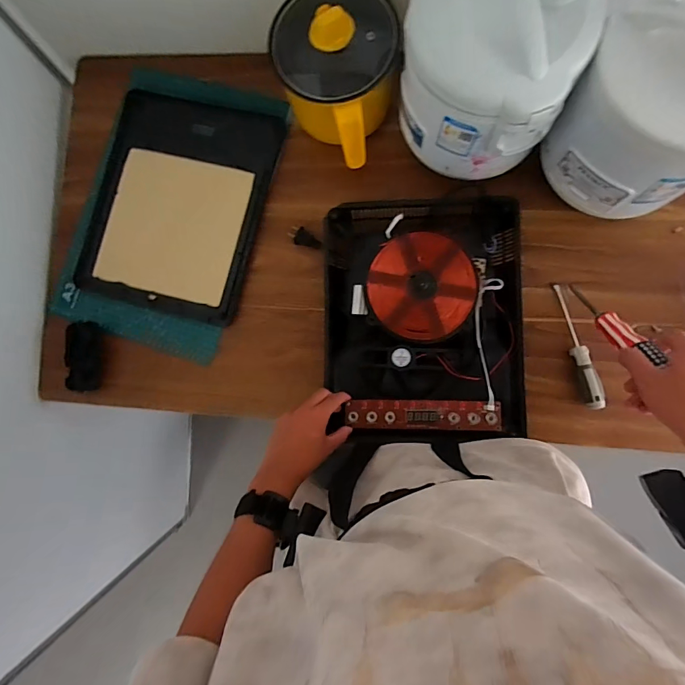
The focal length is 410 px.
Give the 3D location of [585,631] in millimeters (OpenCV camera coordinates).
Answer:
(120, 143, 205)

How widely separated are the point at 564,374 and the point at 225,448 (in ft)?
3.953

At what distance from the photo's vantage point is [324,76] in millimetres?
624

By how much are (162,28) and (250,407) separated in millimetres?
781

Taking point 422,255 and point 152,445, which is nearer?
point 422,255

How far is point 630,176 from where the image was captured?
1.601 ft

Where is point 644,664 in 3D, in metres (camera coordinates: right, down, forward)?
(0.134, 0.143, 0.184)

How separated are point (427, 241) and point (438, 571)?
44.4cm

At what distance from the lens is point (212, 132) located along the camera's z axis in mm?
680

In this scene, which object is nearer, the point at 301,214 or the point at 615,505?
the point at 615,505

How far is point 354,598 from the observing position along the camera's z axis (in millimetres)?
271

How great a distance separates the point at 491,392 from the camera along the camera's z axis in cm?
55.6

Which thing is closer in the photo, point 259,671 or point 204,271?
point 259,671

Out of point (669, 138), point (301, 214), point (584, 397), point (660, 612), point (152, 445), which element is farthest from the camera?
point (152, 445)

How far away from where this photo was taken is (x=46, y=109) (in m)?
0.690

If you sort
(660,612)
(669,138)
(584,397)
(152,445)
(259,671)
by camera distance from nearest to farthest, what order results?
(660,612) → (259,671) → (669,138) → (584,397) → (152,445)

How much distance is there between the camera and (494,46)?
16.88 inches

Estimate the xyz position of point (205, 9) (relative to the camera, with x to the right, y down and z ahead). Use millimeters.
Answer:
(-284, -692, 860)

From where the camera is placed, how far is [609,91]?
1.462ft

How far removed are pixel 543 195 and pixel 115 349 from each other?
2.273 feet

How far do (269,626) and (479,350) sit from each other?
1.339ft

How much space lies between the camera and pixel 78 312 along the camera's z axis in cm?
66.1

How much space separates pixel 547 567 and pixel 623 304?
0.477 meters
